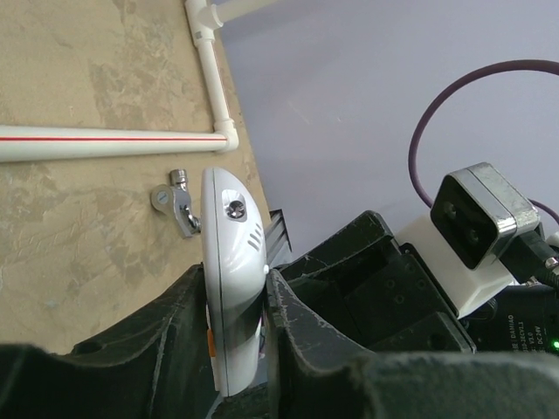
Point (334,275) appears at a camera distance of 227 millimeters.
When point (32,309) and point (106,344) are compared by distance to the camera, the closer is point (106,344).
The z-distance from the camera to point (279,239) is 795 millimeters.
